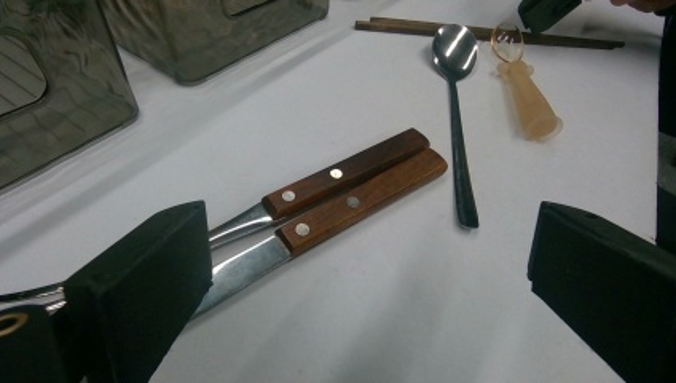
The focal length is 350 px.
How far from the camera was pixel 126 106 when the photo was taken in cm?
17.9

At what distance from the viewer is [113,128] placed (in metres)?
0.179

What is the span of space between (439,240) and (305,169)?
75mm

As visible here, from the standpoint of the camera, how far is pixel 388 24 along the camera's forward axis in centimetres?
28.7

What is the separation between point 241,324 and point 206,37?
0.160m

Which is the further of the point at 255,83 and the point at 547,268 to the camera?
the point at 255,83

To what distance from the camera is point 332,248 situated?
154 millimetres

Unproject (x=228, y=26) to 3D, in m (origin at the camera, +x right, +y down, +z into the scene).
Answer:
(-0.066, -0.100, 0.208)

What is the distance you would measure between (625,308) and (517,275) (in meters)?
0.099

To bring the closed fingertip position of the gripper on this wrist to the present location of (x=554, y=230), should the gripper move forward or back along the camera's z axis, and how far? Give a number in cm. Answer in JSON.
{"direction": "back", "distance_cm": 3.4}

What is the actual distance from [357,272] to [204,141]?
0.107 meters

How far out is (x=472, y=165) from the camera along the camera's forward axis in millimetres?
200

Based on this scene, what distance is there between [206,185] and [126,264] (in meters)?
0.110

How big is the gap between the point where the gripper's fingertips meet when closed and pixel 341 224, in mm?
41

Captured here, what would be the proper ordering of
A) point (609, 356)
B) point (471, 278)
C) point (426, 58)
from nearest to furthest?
point (609, 356) < point (471, 278) < point (426, 58)

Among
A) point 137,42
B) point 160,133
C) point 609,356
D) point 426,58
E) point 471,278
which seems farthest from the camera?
point 426,58

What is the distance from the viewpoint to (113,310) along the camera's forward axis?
0.183 feet

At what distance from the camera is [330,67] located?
244 mm

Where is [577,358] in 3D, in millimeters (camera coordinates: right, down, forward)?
(96, 67, 137)

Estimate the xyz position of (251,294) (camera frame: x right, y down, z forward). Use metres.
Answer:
(-0.034, 0.041, 0.137)

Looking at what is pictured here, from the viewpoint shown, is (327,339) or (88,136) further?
(88,136)

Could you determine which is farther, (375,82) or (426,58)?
(426,58)

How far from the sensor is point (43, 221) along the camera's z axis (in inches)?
5.70

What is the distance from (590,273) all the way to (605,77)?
299mm

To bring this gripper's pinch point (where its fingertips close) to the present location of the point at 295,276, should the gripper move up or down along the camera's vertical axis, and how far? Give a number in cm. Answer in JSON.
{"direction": "down", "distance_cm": 2.8}

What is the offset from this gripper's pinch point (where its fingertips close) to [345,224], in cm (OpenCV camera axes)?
(-0.6, 0.7, 4.1)

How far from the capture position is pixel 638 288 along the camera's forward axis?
0.202 feet
